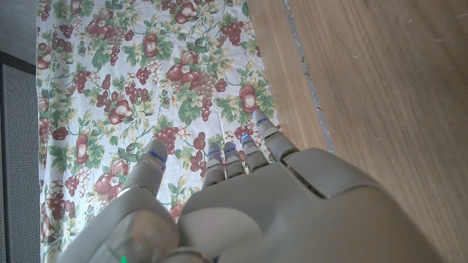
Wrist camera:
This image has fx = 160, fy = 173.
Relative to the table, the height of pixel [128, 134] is 49.5 centimeters.
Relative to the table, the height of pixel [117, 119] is 53.0 centimeters.
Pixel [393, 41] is 0.0 centimeters above the table.
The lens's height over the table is 13.4 centimeters.
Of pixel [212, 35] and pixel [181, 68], pixel [181, 68] is higher.
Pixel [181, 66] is 27.5 centimeters above the table.
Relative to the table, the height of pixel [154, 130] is 40.4 centimeters.
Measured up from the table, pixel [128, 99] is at 48.3 centimeters.
